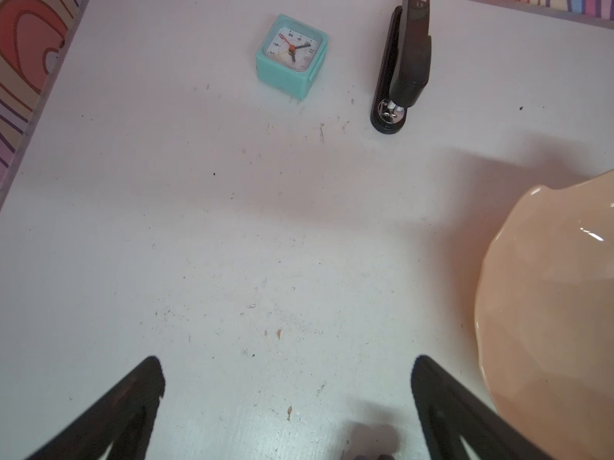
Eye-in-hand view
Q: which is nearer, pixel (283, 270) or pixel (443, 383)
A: Pixel (443, 383).
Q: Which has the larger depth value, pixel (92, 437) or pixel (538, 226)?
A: Pixel (538, 226).
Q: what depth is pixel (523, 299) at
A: 26.3 cm.
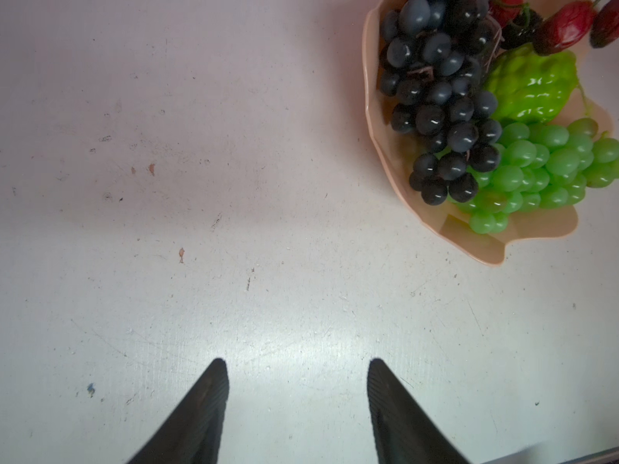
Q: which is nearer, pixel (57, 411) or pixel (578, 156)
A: Pixel (57, 411).
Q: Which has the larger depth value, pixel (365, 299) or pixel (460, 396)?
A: Pixel (460, 396).
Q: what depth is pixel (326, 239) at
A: 23.5 cm.
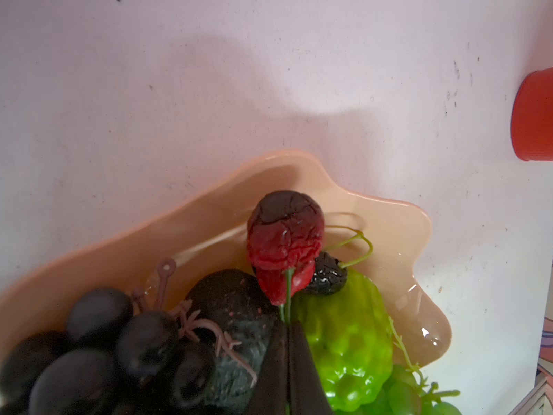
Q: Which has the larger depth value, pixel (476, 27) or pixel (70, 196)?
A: Pixel (476, 27).
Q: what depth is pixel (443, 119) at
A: 22.6 cm.
